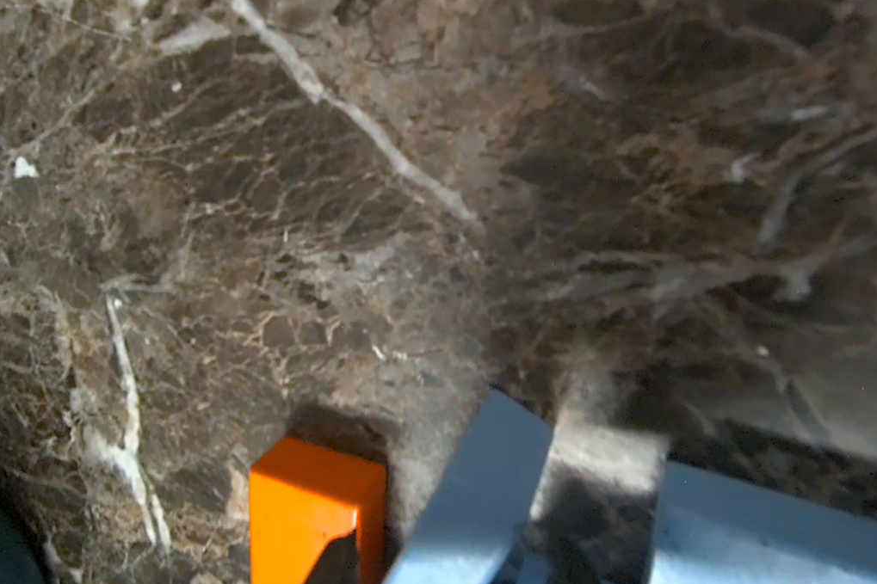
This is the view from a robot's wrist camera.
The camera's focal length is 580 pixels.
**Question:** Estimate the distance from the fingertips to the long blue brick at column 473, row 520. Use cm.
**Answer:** The long blue brick at column 473, row 520 is located 0.6 centimetres from the end effector's fingertips.

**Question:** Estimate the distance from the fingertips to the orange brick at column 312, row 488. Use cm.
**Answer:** The orange brick at column 312, row 488 is located 4.2 centimetres from the end effector's fingertips.

